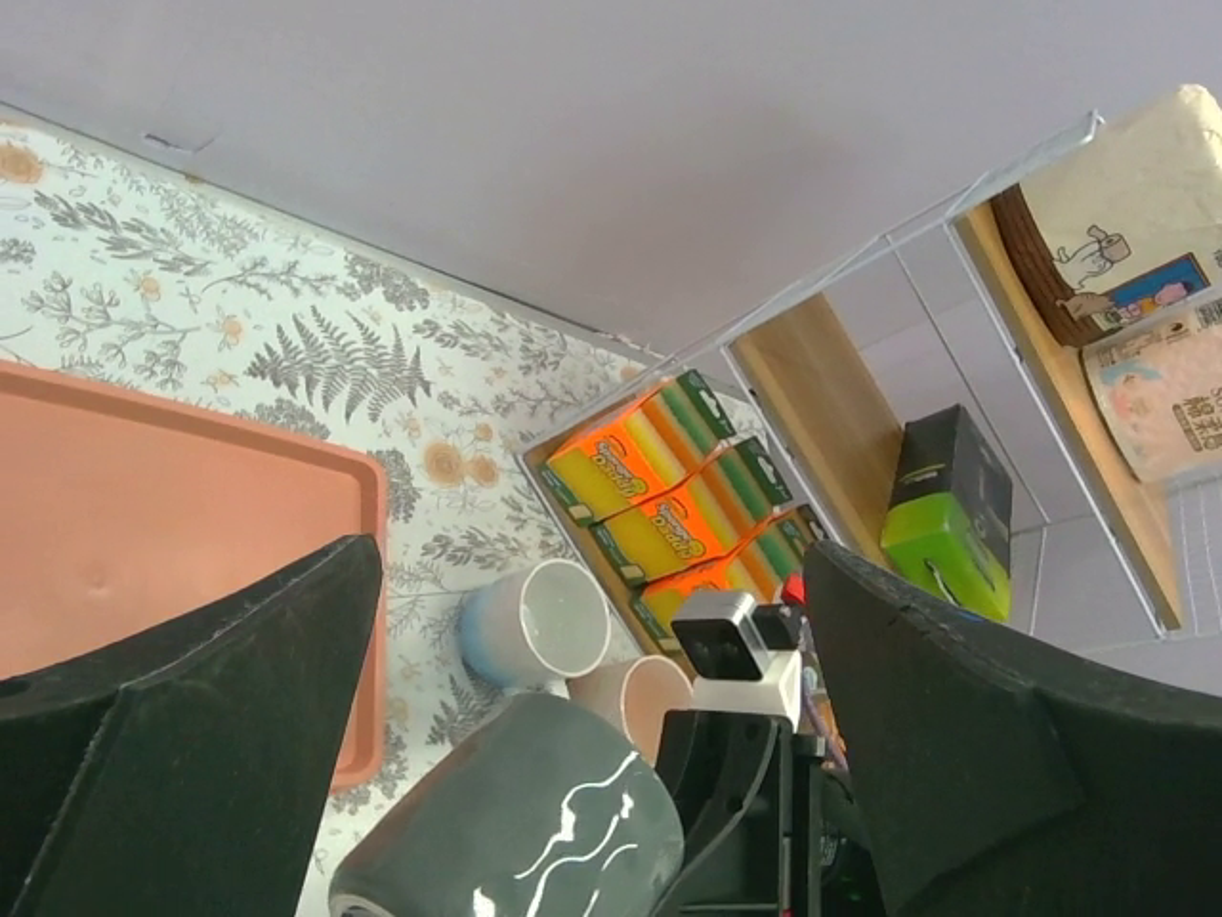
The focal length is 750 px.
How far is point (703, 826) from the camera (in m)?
0.311
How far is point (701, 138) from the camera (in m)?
0.620
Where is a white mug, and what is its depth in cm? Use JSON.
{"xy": [506, 616], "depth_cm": 54.3}
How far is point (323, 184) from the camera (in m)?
0.612
